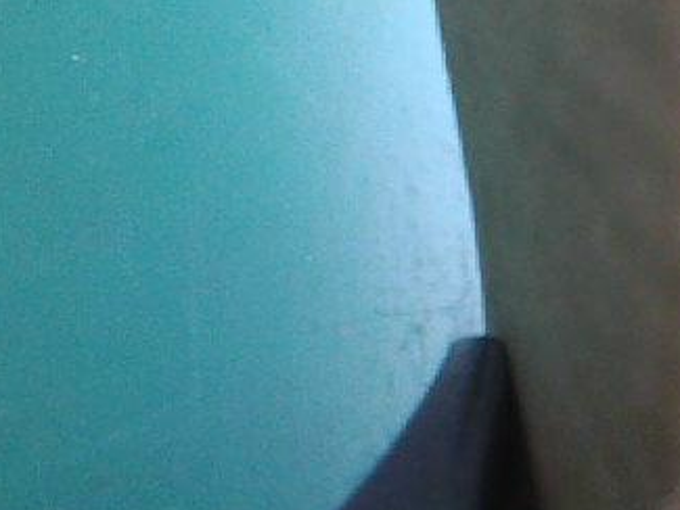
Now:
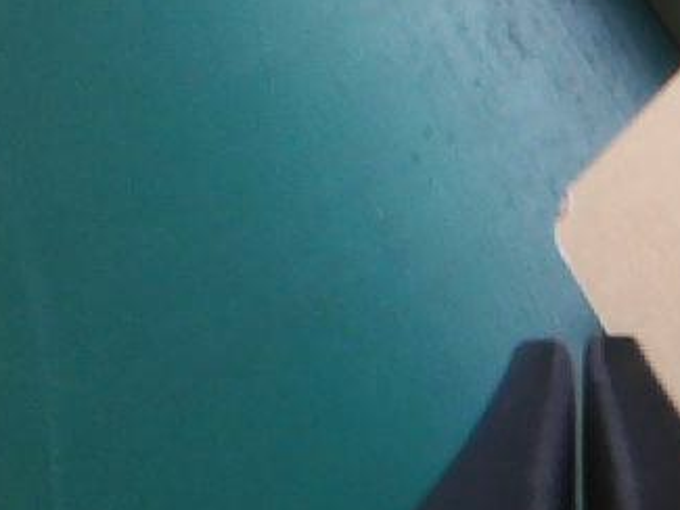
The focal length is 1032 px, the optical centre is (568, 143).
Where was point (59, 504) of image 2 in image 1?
out of view
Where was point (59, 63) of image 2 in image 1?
out of view
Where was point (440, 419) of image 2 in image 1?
out of view
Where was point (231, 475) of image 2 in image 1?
out of view
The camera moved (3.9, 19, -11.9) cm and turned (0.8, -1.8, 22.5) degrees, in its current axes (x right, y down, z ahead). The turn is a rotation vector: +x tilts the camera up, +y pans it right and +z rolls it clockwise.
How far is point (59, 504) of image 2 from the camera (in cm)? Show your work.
Match in image 1: out of view, so can't triangulate
Depth: about 38.7 cm
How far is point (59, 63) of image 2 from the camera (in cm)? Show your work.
Match in image 1: out of view, so can't triangulate
Depth: about 46.3 cm
